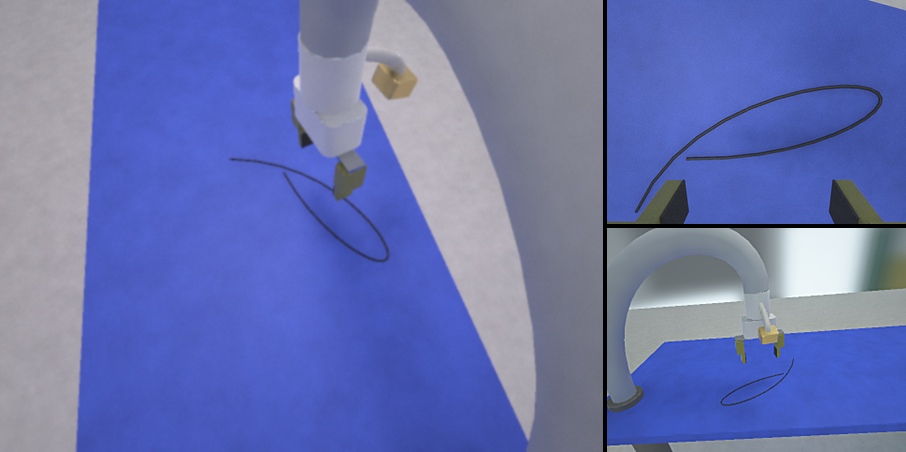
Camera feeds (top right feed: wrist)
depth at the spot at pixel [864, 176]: 22 cm
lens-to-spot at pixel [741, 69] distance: 19 cm
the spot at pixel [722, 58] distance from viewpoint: 18 cm
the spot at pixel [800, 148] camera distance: 21 cm
